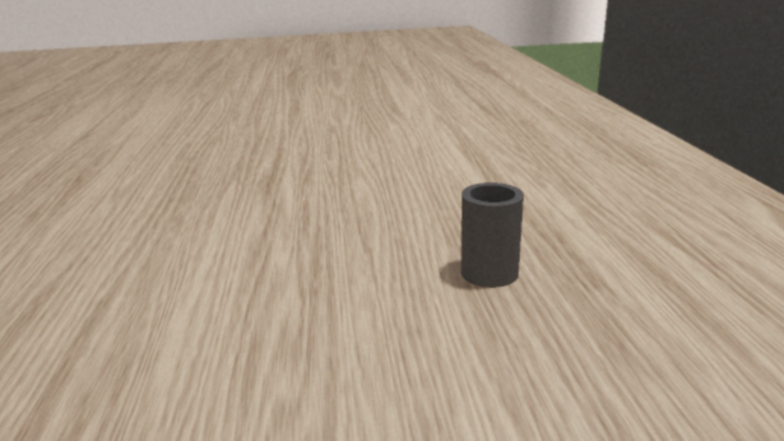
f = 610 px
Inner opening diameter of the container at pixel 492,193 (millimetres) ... 24
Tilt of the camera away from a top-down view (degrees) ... 65
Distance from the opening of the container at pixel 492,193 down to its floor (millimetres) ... 43
